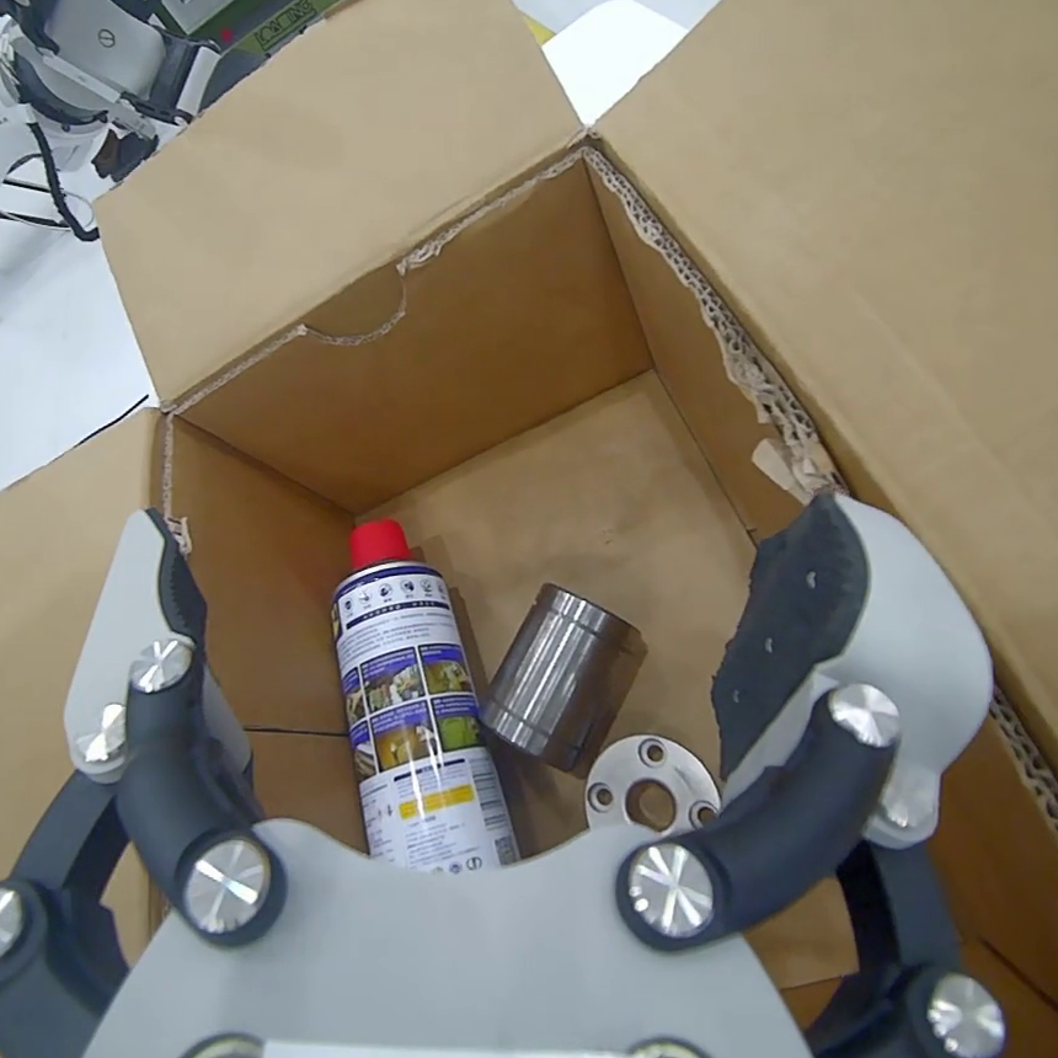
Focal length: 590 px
> Suppose the round flanged disc at pixel x=652, y=790 stays put and the red-capped spray can at pixel x=425, y=690 gets nudged toward it. Seen from the camera, does the red-capped spray can at pixel x=425, y=690 slide left or right?
Right.
> If a vertical crop line were drawn between the round flanged disc at pixel x=652, y=790 and the red-capped spray can at pixel x=425, y=690, which side, left or right, should you keep to retain the red-capped spray can at pixel x=425, y=690?
Left.
